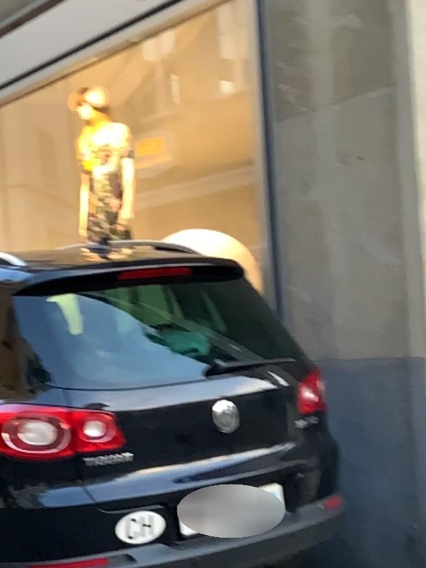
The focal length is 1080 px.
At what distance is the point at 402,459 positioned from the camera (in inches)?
189

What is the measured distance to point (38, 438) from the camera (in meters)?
3.73

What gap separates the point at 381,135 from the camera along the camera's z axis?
488 centimetres

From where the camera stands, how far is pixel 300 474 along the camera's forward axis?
426cm

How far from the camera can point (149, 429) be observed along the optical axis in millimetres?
3905

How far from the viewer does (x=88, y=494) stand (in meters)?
3.69

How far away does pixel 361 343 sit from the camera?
5019 millimetres

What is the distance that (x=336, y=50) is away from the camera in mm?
5174

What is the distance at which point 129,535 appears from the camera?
12.3 ft
